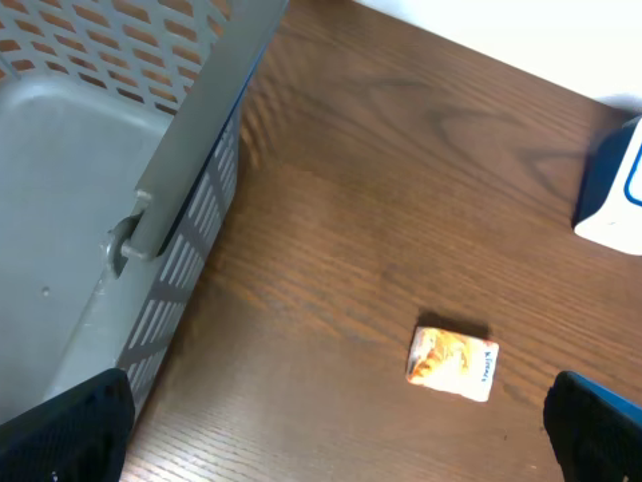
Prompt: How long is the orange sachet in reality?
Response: 7.7 centimetres

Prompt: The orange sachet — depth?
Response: 38.8 centimetres

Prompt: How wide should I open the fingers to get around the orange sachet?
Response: 5.4 centimetres

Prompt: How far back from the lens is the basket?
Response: 38.7 centimetres

